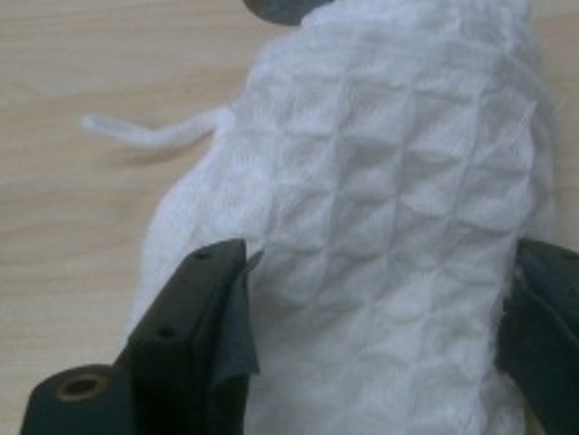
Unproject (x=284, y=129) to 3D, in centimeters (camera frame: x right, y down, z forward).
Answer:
(-0.1, -1.4, 9.4)

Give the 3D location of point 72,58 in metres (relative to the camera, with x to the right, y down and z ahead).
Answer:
(-0.073, -0.053, 0.200)

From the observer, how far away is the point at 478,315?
8.9cm

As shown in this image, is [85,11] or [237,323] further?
[85,11]

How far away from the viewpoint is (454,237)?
9.1 cm

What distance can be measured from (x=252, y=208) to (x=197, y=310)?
0.024m

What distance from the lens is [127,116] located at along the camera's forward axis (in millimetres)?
183

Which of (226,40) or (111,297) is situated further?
(226,40)

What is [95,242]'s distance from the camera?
0.168 meters

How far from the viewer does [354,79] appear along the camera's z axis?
0.091 m

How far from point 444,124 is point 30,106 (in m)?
0.156

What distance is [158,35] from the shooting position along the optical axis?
191 millimetres

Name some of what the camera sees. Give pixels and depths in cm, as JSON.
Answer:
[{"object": "cloth", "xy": [391, 179], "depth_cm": 9.0}]

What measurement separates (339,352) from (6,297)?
0.123 metres

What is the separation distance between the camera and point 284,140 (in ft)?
0.306

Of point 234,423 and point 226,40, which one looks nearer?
point 234,423

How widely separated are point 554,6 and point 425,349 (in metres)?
0.111

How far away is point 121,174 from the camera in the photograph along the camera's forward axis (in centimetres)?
17.5
